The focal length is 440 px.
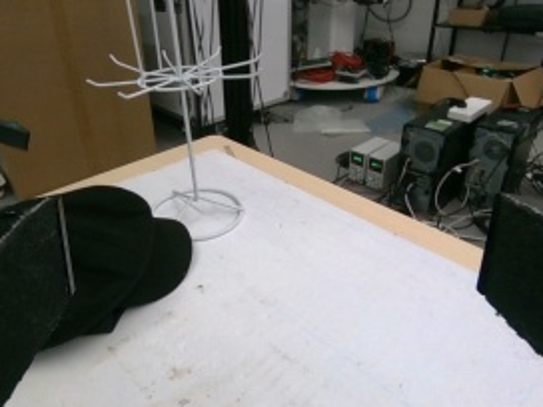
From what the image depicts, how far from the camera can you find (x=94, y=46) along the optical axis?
73.03 inches

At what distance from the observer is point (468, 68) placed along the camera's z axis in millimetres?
2886

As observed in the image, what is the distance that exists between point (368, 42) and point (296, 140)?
4.505ft

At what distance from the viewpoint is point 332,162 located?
233.8 cm

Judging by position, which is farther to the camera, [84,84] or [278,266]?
[84,84]

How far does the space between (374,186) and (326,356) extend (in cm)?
166.8

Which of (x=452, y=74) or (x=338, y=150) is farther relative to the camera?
(x=452, y=74)

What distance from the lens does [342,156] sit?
2.162 meters

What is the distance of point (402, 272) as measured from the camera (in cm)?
51.0

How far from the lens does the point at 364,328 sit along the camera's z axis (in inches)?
17.25

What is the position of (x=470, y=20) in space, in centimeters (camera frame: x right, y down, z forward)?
(131.5, -121.9, 299.5)

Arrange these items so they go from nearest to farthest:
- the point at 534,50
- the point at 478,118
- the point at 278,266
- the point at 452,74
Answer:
the point at 278,266 → the point at 478,118 → the point at 452,74 → the point at 534,50

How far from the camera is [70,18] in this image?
68.42 inches

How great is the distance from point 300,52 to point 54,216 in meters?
3.513

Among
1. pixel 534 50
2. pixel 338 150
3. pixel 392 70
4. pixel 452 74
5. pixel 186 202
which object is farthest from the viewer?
pixel 392 70

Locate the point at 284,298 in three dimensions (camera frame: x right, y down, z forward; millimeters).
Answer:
(13, 102, 473)

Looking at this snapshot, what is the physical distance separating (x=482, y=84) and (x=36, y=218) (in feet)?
9.241

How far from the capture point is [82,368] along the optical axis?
390mm

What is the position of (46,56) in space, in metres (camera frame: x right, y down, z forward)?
(-0.954, -0.625, 1.740)

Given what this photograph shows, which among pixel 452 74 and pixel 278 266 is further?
pixel 452 74

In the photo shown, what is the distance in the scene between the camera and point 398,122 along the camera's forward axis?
2.817 m

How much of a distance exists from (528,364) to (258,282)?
26.0 cm

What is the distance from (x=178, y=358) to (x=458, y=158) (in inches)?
63.58
